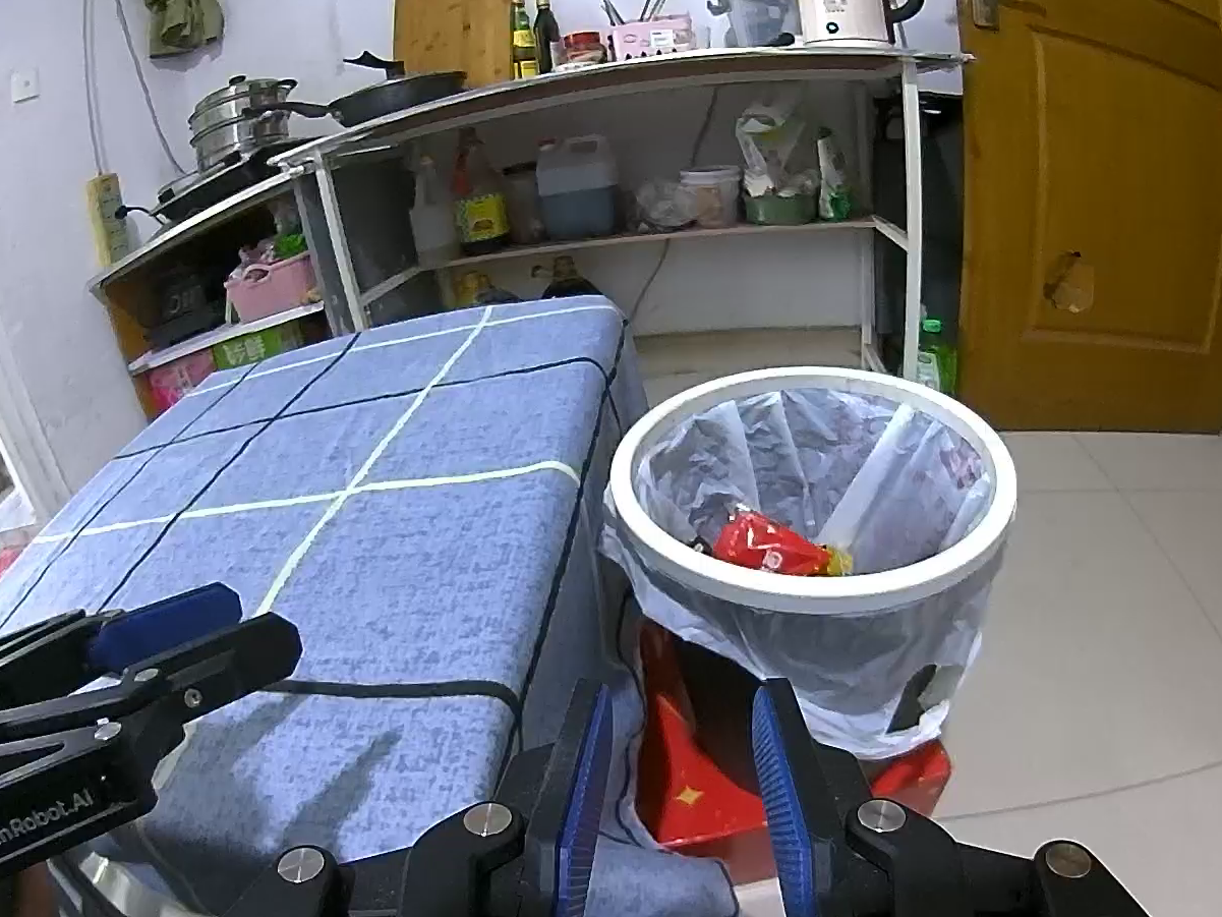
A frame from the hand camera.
Q: Is the white-rimmed trash bin at (881, 468) narrow enough to fit between fingers with a 500 millimetres opening?
Options: No | Yes
A: Yes
Q: Identify the direction, left or right, in which the white-rimmed trash bin at (881, 468) must move to be horizontally centred in the picture.
Options: right | left
A: left
Q: To end up at the blue checked cloth at (401, 486), should the red wrapper at (751, 541) be nudged left or right?
Options: left | right
A: left
